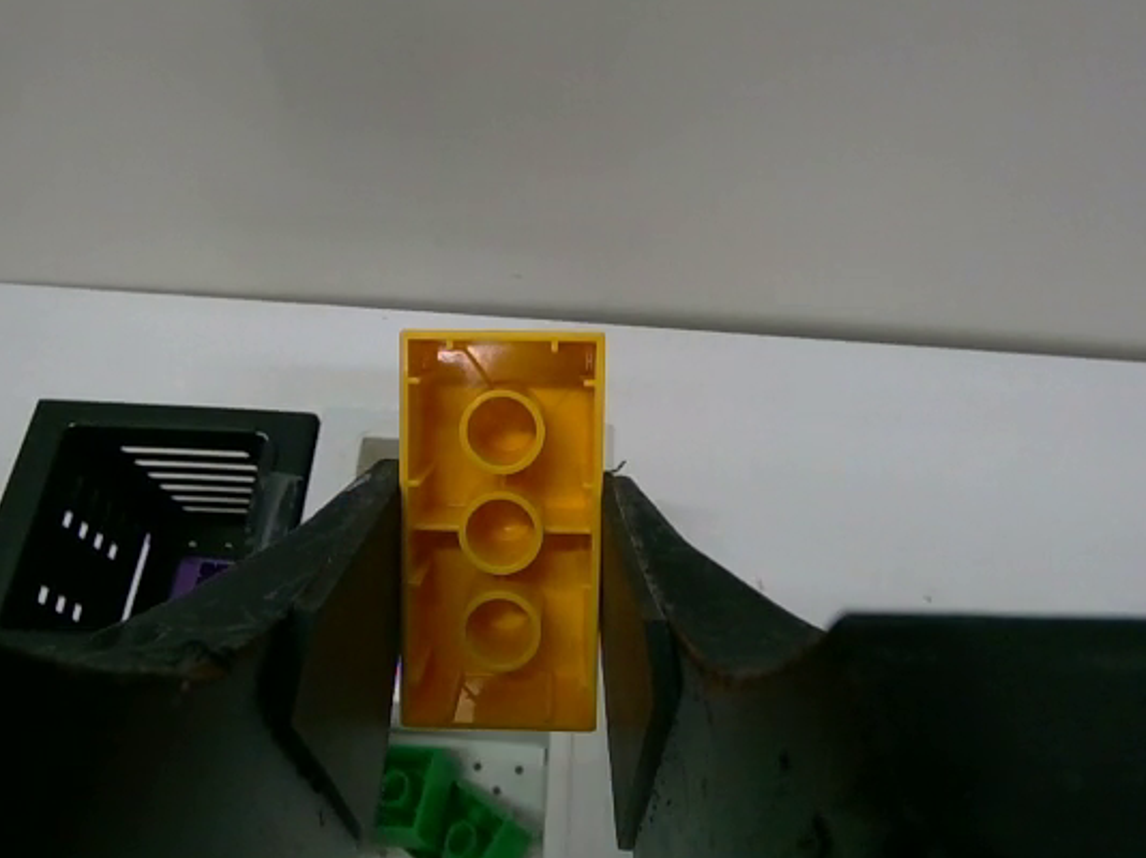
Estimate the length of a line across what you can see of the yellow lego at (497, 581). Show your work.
Real span: about 6.3 cm
Edge pixels: (495, 726), (503, 332)
Apparent span = sqrt((503 - 495)^2 + (726 - 332)^2) = 394 px
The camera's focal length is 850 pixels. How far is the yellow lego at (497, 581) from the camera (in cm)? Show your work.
Depth = focal length * real span / apparent span = 850 * 6.3 / 394 = 13.6 cm
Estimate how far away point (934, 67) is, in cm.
31.6
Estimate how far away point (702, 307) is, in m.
0.466
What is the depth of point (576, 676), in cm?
13.4
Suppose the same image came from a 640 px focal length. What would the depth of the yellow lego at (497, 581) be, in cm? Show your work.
Depth = focal length * real span / apparent span = 640 * 6.3 / 394 = 10.2 cm
